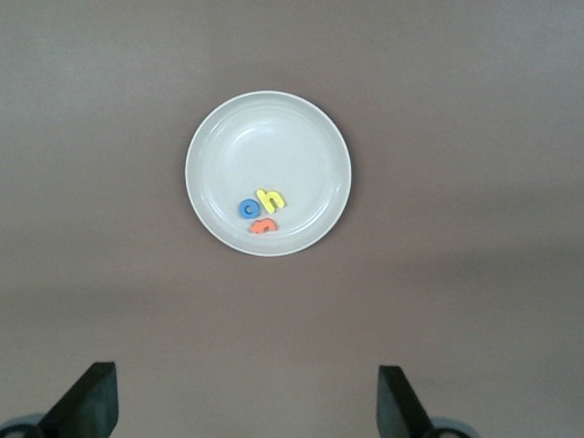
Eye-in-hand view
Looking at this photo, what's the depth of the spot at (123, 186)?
Close to 56.2 cm.
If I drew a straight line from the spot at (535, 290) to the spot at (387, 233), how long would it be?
About 20.5 cm.
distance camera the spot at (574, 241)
About 55.5 cm from the camera.
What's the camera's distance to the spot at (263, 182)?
I'd estimate 55.0 cm.
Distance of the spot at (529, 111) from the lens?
I'd estimate 52.1 cm.
